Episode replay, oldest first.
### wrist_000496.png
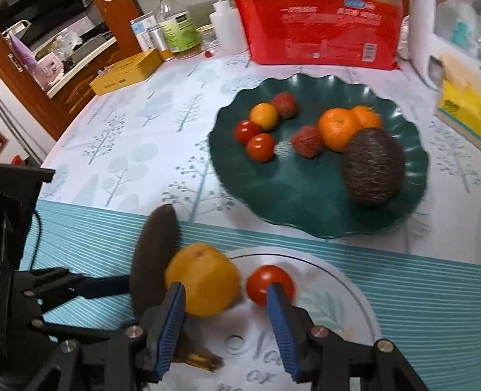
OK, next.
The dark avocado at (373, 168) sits 156 mm from the camera.
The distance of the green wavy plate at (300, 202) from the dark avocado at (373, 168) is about 73 mm.
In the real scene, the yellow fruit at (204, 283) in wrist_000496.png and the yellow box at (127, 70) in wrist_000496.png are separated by 526 mm, point to point.
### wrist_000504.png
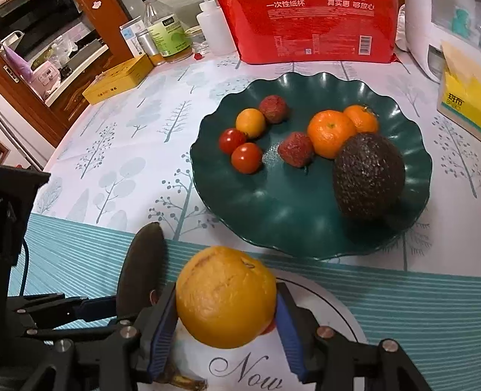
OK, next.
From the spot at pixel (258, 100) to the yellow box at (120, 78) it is 371 mm.
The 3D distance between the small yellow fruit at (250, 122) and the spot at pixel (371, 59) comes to 289 mm.
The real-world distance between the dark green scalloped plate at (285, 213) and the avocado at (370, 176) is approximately 78 mm.
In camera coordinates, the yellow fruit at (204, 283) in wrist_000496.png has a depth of 137 mm.
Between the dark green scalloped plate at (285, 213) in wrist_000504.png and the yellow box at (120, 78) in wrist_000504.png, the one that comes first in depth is the dark green scalloped plate.
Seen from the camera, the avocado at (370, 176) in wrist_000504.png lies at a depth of 139 mm.
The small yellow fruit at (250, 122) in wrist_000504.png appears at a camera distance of 230 mm.
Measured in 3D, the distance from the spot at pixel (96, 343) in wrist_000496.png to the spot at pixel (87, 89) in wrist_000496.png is 1605 mm.
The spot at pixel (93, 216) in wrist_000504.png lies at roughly 258 mm from the camera.
